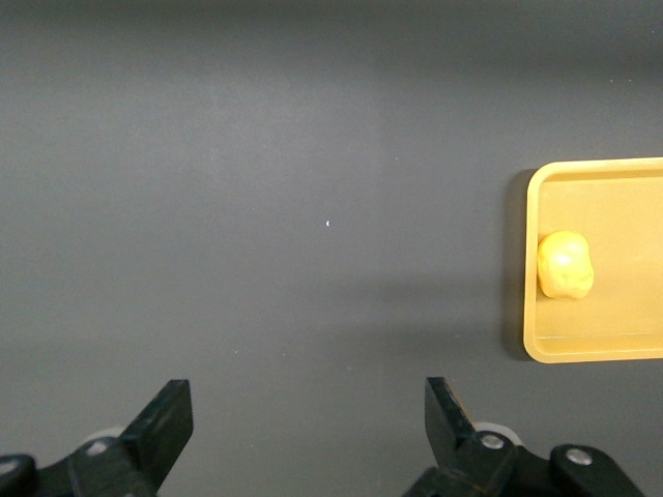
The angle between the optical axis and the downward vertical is 8 degrees.
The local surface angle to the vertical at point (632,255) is 90 degrees.
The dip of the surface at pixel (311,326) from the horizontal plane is 0 degrees.
